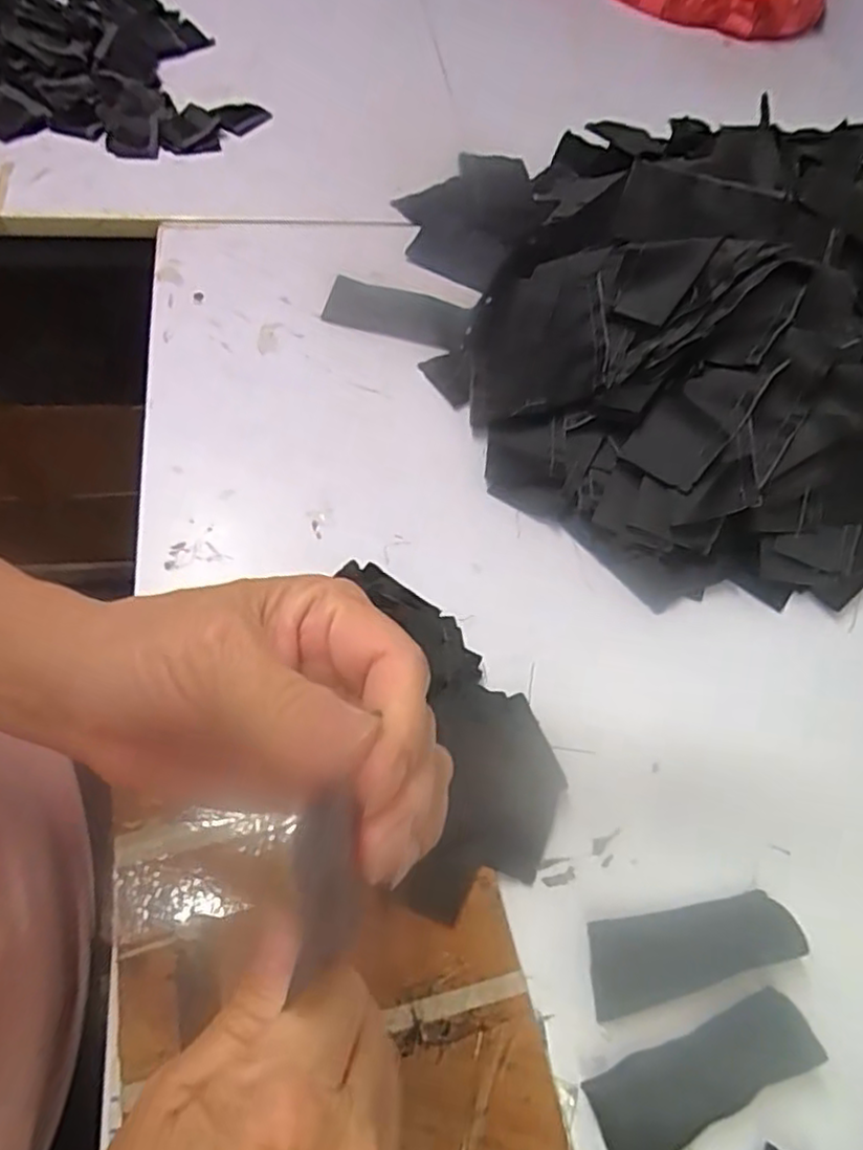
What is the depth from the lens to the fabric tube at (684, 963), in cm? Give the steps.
Edges: (591, 973), (803, 931)
Physical size across the view ≈ 10.5 cm
Size in the image = √((803 − 591)² + (973 − 931)²) = 216 px
Focal length ≈ 710 px
Depth = focal length × physical size / size in the image = 710 × 10.5 / 216 = 34.5 cm
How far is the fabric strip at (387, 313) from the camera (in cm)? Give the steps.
Edges: (327, 298), (466, 332)
Physical size across the view ≈ 11.8 cm
Size in the image = √((466 − 327)² + (332 − 298)²) = 143 px
Depth = focal length × physical size / size in the image = 710 × 11.8 / 143 = 58.6 cm
